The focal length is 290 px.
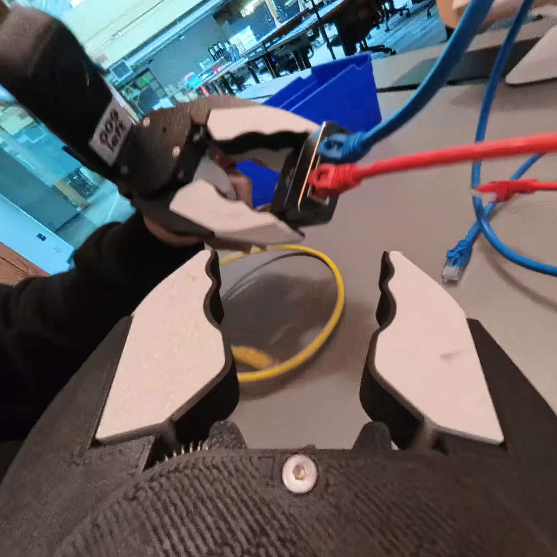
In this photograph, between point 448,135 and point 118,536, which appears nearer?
point 118,536

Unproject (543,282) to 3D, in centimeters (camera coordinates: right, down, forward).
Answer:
(17.4, 0.2, 17.9)

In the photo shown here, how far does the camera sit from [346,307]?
25.6 cm

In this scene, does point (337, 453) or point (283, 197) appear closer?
point (337, 453)

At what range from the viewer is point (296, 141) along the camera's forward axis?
193mm

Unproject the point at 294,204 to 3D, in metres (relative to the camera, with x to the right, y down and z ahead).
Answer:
(0.009, -0.040, 0.157)

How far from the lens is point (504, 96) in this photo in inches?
13.23

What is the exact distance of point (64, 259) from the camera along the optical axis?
4.65m

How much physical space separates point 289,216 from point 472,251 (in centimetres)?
15.9

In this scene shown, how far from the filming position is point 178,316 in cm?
9.1

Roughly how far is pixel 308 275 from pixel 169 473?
269 mm

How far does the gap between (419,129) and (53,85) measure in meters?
0.41

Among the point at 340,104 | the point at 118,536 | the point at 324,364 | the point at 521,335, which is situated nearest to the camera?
the point at 118,536

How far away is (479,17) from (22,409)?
45.4cm

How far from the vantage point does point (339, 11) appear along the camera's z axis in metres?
2.81

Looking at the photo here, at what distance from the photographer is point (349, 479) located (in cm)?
5.0

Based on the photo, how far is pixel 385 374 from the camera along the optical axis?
0.07 metres

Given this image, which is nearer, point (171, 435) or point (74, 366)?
point (171, 435)

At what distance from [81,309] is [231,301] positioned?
6.04 inches

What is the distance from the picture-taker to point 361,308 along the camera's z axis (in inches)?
9.70

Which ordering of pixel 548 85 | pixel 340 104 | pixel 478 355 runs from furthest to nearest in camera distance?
pixel 340 104, pixel 548 85, pixel 478 355

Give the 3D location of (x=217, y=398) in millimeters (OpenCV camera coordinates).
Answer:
(-14, 29, 72)

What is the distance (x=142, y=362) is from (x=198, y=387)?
0.058 feet
